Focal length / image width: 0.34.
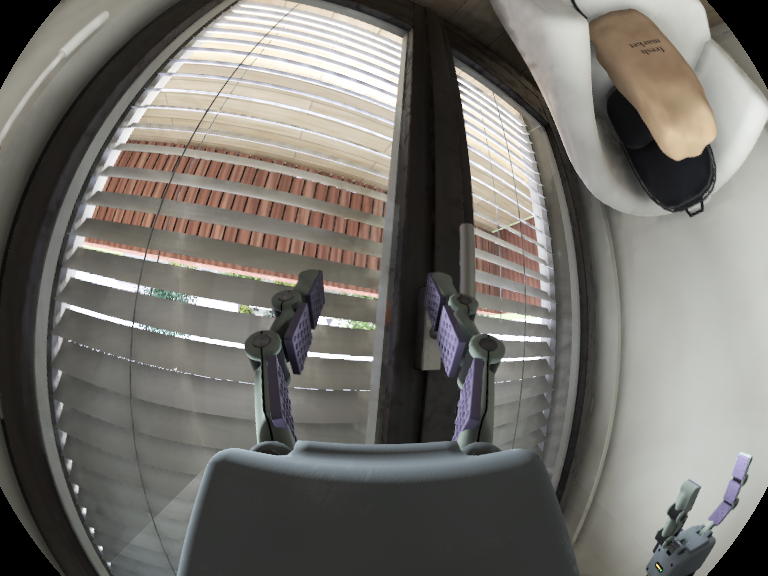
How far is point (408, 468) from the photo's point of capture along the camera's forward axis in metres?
0.043

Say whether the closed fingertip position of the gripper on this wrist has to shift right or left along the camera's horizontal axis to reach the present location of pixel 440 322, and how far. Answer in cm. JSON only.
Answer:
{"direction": "right", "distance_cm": 3.2}

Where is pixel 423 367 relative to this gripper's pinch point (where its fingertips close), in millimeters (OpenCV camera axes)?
(49, 82, 142)

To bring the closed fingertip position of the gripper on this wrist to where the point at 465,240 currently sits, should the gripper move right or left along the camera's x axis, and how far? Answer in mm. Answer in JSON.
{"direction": "right", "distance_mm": 90}

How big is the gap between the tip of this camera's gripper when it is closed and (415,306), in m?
0.178

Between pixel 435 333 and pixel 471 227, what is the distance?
0.122 metres

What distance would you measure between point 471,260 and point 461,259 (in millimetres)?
11

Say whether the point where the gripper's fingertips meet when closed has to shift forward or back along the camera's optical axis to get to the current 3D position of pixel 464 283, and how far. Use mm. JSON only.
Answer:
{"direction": "forward", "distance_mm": 113}

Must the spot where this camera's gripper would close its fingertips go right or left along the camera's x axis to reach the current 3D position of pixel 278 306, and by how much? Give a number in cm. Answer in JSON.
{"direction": "left", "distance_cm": 4.3}

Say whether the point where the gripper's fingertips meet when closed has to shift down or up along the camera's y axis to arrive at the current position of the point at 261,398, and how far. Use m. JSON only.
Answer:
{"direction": "down", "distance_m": 0.029}

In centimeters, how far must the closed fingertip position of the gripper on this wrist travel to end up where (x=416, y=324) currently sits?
17.9

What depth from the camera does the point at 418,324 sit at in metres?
0.303

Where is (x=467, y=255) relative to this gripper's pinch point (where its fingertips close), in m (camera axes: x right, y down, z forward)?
(0.091, -0.041, 0.117)

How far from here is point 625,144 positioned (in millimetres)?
379

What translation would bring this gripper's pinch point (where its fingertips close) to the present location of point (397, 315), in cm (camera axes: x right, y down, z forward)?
(2.1, 2.5, 16.4)

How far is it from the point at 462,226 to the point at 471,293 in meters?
0.074

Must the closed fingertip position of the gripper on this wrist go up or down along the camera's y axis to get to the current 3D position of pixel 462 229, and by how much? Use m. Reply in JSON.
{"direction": "up", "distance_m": 0.070}

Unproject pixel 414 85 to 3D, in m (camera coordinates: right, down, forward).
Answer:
(0.058, -0.383, 0.387)

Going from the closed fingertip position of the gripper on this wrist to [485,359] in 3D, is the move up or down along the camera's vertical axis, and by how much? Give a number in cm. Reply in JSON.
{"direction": "down", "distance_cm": 1.9}

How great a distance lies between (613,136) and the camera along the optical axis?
1.548ft
